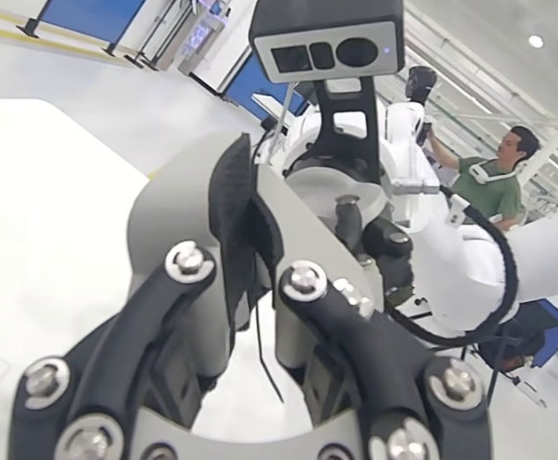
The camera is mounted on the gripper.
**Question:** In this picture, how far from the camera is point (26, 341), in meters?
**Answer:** 0.349 m

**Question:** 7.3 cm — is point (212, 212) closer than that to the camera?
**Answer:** nope

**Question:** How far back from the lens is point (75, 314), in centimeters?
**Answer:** 40.9 cm

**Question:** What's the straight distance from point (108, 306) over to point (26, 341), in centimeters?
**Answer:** 10.7 cm

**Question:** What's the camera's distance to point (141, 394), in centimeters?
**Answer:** 7.2 cm

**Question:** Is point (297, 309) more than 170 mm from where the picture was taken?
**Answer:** nope

